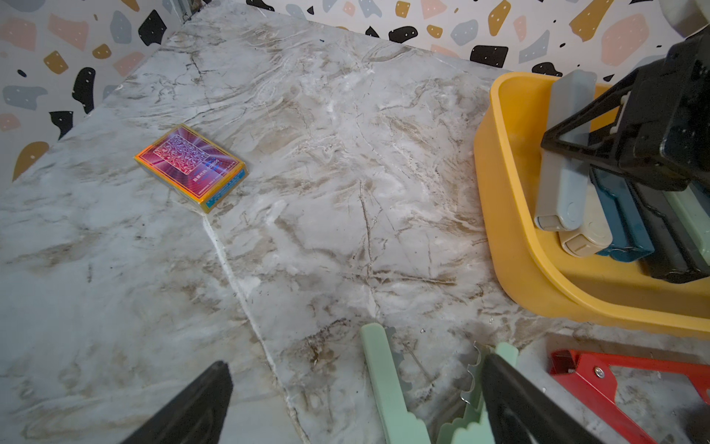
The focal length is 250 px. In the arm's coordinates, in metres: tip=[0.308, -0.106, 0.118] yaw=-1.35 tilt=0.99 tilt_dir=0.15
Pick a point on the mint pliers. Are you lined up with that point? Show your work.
Mint pliers: at (384, 384)
Spot straight below the gripper: (334, 376)
Gap right in the picture: about 0.034 m
Gap up in the picture: about -0.005 m
Picture right, in the arm's axes = (cos(yaw), sin(yaw)) = (cos(-1.35), sin(-1.35)) = (0.219, -0.976)
Picture up, in the arm's axes = (-sin(yaw), cos(yaw)) = (0.976, 0.219)
Move = gap right * picture right + gap up * picture up = 0.034 * (0.219, -0.976) + (-0.005) * (0.976, 0.219) = (0.003, -0.034) m
New position = tip + move = (0.308, -0.106) + (0.003, -0.034) = (0.311, -0.140) m
Length of the move = sqrt(0.003^2 + (-0.034)^2) = 0.034 m
Lined up (within 0.02 m)? 0.034 >= 0.02, so no
